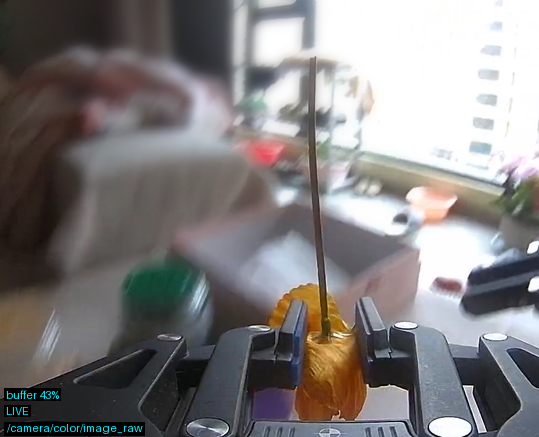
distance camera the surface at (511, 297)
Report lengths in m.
0.22
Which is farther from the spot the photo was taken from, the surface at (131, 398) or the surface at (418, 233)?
surface at (418, 233)
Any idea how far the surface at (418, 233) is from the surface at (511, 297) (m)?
1.82
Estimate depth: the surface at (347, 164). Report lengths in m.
2.58
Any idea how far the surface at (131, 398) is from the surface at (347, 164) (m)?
2.60
